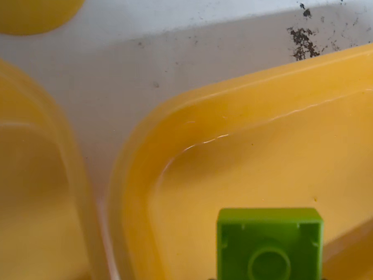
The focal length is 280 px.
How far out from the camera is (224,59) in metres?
0.208

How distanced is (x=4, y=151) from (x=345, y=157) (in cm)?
22.0

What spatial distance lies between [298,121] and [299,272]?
0.469 ft

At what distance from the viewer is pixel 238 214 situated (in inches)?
3.27

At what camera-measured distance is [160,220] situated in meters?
0.181

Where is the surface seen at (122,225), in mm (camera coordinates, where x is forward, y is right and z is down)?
(126, -23, 32)

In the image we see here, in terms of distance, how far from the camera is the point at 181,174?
0.187 m

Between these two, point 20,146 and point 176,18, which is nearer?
point 20,146

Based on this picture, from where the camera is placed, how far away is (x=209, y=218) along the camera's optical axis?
0.605 feet

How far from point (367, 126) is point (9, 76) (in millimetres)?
226

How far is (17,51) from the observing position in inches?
7.85

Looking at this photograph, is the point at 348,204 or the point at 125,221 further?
the point at 348,204

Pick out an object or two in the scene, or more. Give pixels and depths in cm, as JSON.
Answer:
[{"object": "oblong lime green lego", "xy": [268, 236], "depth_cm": 7.8}]

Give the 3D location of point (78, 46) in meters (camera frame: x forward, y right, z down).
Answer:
(0.202, -0.064, -0.055)

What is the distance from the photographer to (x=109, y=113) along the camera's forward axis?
7.70 inches

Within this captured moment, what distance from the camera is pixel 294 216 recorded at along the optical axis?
0.077 metres

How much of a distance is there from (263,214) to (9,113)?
15.1 centimetres

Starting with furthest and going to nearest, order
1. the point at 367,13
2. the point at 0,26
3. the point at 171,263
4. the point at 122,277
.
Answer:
the point at 367,13, the point at 0,26, the point at 171,263, the point at 122,277
